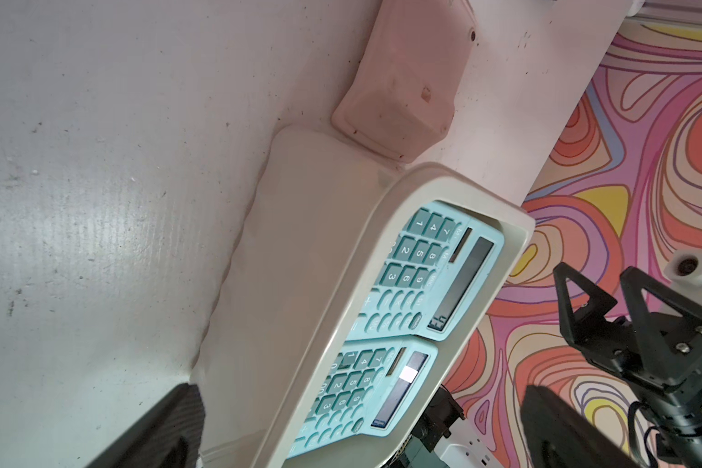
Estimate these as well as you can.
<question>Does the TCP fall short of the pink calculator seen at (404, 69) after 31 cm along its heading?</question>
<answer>no</answer>
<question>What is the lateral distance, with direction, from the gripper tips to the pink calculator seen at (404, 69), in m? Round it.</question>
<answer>0.02 m to the right</answer>
